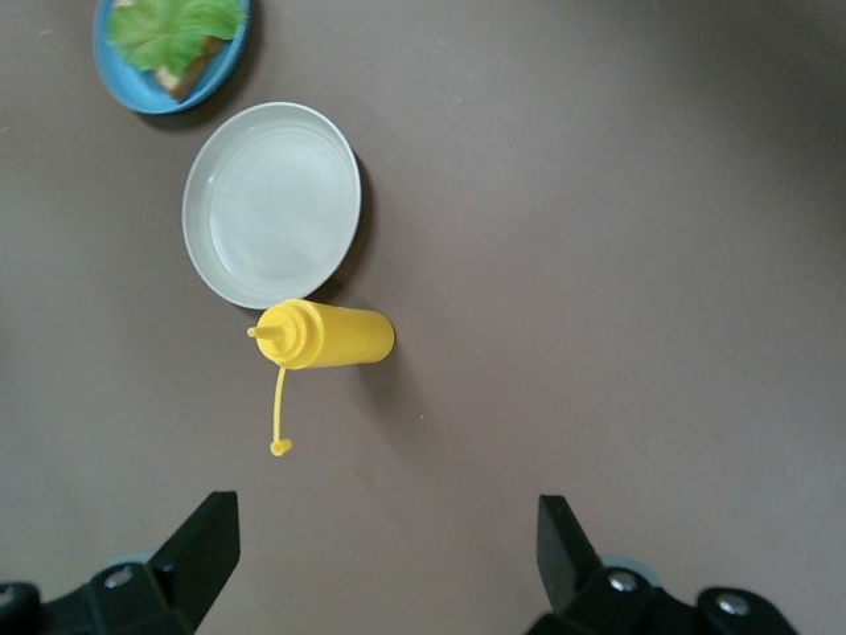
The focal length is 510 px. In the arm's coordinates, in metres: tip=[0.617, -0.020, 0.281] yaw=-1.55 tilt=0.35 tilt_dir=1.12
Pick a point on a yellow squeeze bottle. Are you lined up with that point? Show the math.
Yellow squeeze bottle: pixel (300, 334)
Spot straight below the gripper: (512, 402)
Offset right in the image ≈ -0.114 m
Offset up in the image ≈ 0.058 m
Image right, in the arm's axes = (cos(yaw), sin(yaw)) = (cos(-1.55), sin(-1.55)) = (0.021, -1.000)
Image up, in the arm's axes = (-sin(yaw), cos(yaw)) = (1.000, 0.021)
Move = offset right * image right + offset up * image up = -0.114 * (0.021, -1.000) + 0.058 * (1.000, 0.021) = (0.056, 0.115) m
Goal = tip + move = (0.617, -0.020) + (0.056, 0.115) = (0.673, 0.095) m
Distance to move = sqrt(0.056^2 + 0.115^2) = 0.128 m
Lined up (within 0.02 m)? 0.128 >= 0.02, so no
